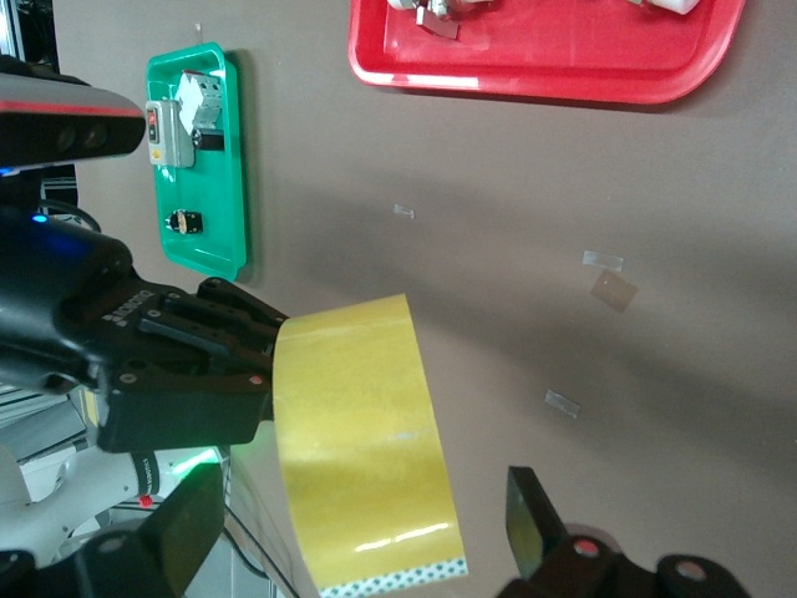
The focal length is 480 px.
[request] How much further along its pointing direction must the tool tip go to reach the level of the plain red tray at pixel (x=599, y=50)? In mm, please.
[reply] About 207 mm.
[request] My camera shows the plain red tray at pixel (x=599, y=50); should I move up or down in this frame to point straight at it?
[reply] Move the hand up.
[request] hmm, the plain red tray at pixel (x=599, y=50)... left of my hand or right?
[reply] right
